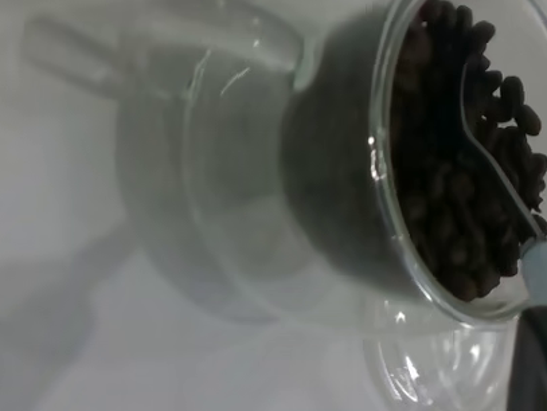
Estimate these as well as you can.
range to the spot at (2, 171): 20.4 centimeters.
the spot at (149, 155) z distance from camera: 23.2 centimeters.
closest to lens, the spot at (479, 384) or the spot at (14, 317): The spot at (14, 317).
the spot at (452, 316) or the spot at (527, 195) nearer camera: The spot at (452, 316).
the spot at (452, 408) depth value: 31.7 centimeters.
